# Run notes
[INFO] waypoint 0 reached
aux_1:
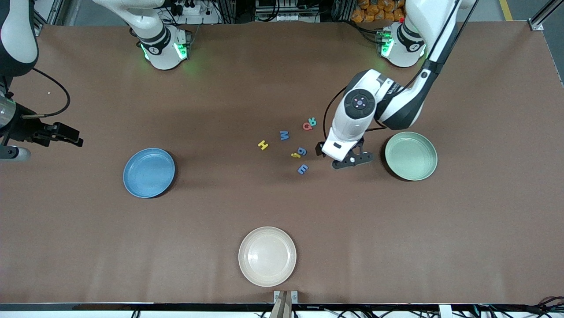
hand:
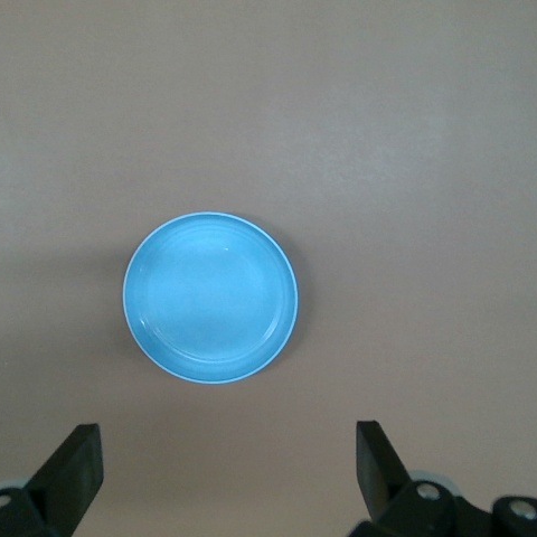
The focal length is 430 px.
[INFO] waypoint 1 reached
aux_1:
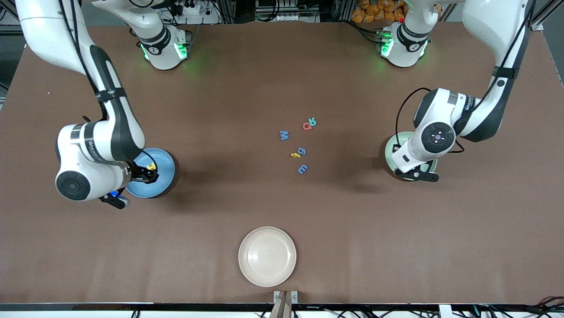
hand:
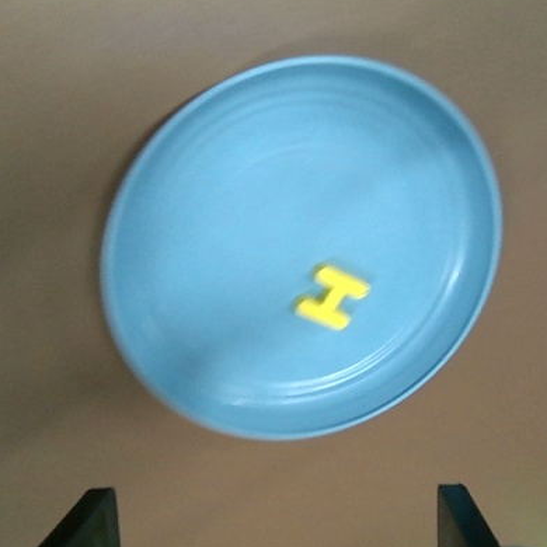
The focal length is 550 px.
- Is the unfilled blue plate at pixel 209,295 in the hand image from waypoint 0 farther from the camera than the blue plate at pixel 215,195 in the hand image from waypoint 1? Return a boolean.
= True
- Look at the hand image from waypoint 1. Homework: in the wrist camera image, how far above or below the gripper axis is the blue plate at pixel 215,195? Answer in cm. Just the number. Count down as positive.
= -9.5
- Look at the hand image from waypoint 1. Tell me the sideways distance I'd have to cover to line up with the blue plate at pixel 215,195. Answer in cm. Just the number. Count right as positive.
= -3.5
